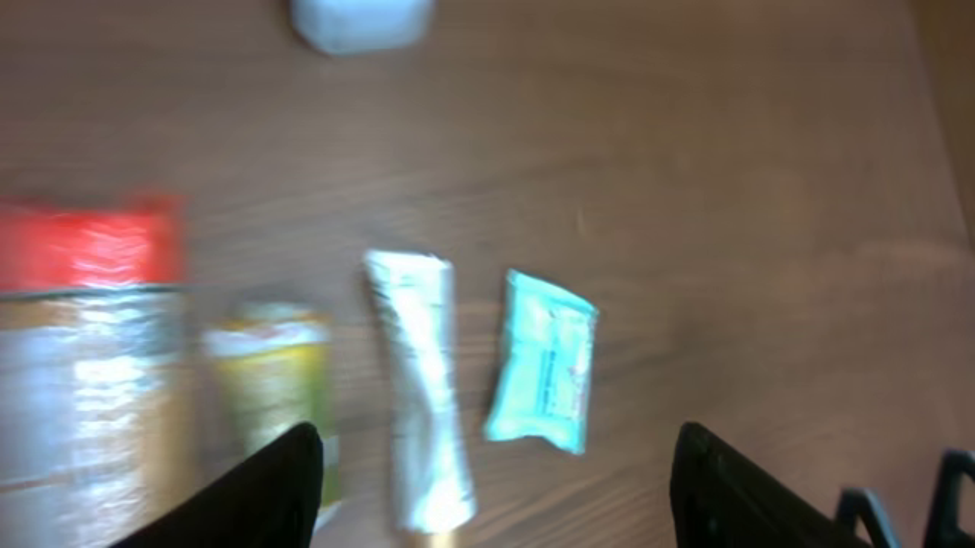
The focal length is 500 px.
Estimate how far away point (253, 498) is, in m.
0.07
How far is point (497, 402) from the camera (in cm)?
38.3
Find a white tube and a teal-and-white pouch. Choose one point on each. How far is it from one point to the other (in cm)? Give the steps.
White tube: pixel (412, 276), depth: about 35.3 cm
Teal-and-white pouch: pixel (550, 321), depth: about 39.8 cm
Difference across the image: about 11.0 cm
Depth difference = 39.8 - 35.3 = 4.5 cm
Total distance = sqrt(difference across the image^2 + depth difference^2) = sqrt(11.0^2 + 4.5^2) = 11.9 cm
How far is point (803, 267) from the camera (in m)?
0.56
